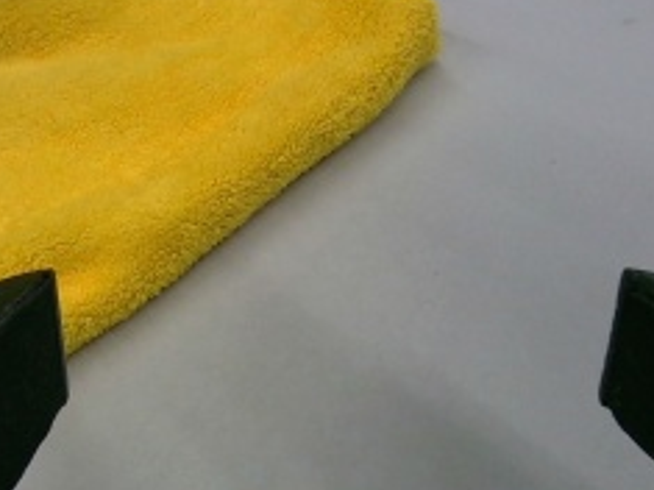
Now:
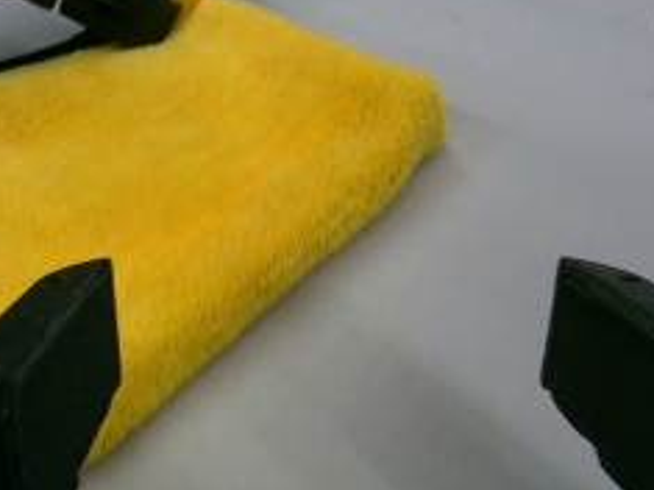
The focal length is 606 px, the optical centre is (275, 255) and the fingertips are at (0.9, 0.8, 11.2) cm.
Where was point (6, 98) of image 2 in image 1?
[17, 8]
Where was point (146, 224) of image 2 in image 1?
[162, 120]
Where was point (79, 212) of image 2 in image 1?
[97, 110]
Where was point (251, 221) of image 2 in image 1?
[262, 115]
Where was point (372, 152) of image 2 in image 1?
[373, 56]
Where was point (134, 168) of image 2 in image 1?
[149, 70]
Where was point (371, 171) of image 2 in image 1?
[372, 71]
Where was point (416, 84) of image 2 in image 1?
out of view
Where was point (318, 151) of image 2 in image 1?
[323, 58]
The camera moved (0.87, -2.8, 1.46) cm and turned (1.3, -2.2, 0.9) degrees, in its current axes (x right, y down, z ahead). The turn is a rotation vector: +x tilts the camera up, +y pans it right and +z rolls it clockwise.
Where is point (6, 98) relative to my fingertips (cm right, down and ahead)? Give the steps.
Match in image 1: (17, 8)
Lens distortion: small
With the camera's turn undone = (17, 8) rotated by (-1.3, 2.2, -0.9) degrees = (43, 31)
Parallax in y = 31 − 98 = -67 px
Pixels from centre = 31 − 255 = -224 px
Depth = (focal length × move down − pixels from centre × move ahead) / parallax = (606 × (-2.8) − (-224) × 1.46) / (-67) = (-1696.8 − (-327.04)) / (-67) = -1369.76 / (-67) = 20.4 cm
Right of the camera = (x − centre x) × depth / focal length = (6 − 275) × 20.4 / 606 = -9.1 cm
Down from the camera = (y − centre y) × depth / focal length = (98 − 255) × 20.4 / 606 = -5.3 cm
Offset = (right, down, depth) − fingertips = (-9.1, -5.3, 20.4) − (0.9, 0.8, 11.2) = (-10.0, -6.1, 9.2) cm
Would the fingertips close on that exact spot? no
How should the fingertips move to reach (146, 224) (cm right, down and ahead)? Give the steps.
Match in image 1: (162, 120)
Lens distortion: small
With the camera's turn undone = (162, 120) rotated by (-1.3, 2.2, -0.9) degrees = (184, 137)
Parallax in y = 137 − 224 = -87 px
Pixels from centre = 137 − 255 = -118 px
Depth = (focal length × move down − pixels from centre × move ahead) / parallax = (606 × (-2.8) − (-118) × 1.46) / (-87) = (-1696.8 − (-172.28)) / (-87) = -1524.52 / (-87) = 17.5 cm
Right of the camera = (x − centre x) × depth / focal length = (146 − 275) × 17.5 / 606 = -3.7 cm
Down from the camera = (y − centre y) × depth / focal length = (224 − 255) × 17.5 / 606 = -0.9 cm
Offset = (right, down, depth) − fingertips = (-3.7, -0.9, 17.5) − (0.9, 0.8, 11.2) = (-4.6, -1.7, 6.3) cm
Would the fingertips close on that exact spot? no
